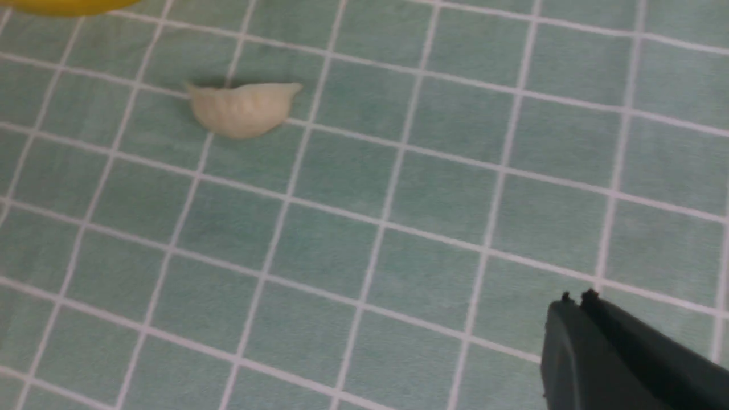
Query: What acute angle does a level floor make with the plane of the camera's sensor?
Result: 16 deg
